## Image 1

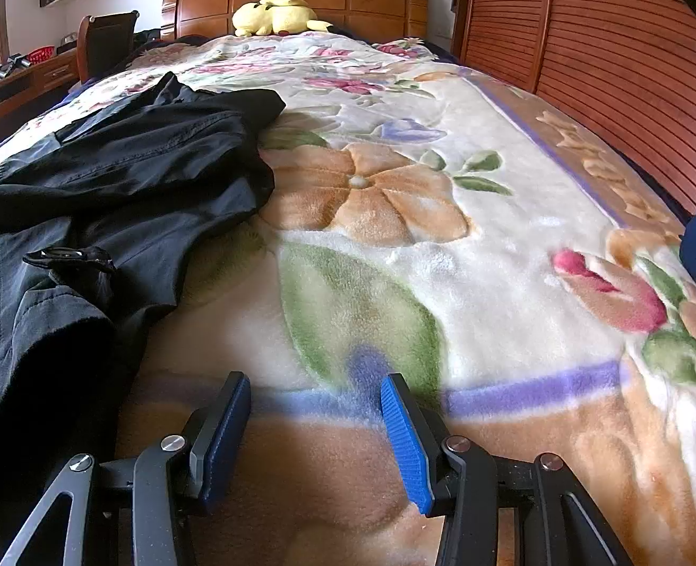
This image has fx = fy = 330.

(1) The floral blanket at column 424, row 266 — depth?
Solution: About 0.183 metres
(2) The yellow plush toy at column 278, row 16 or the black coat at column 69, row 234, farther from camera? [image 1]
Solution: The yellow plush toy
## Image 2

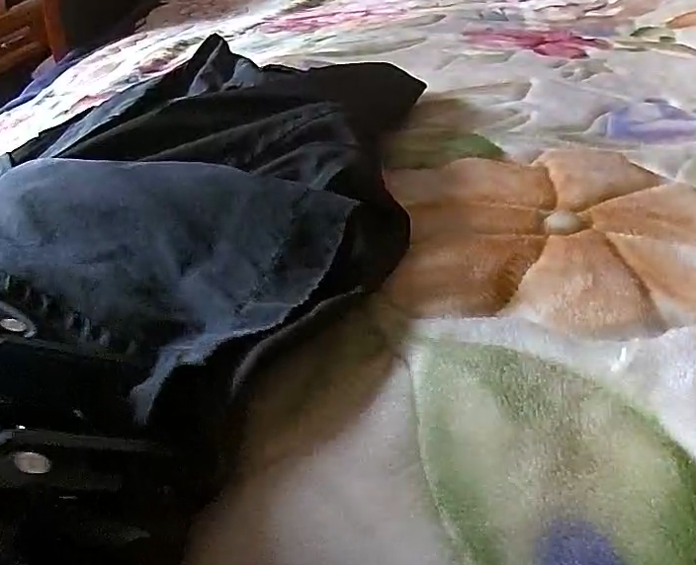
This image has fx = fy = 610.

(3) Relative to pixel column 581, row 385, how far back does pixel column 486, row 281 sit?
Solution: About 0.053 metres
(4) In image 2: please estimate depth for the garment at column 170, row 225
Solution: About 0.208 metres
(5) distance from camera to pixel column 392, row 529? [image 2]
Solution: About 0.130 metres
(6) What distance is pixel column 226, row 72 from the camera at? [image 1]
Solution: About 0.707 metres
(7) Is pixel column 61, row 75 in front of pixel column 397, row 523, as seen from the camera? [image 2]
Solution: Nope
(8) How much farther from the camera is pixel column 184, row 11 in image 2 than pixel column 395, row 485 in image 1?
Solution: 1.355 metres
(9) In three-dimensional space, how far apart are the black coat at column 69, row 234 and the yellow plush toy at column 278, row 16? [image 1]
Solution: About 1.563 metres
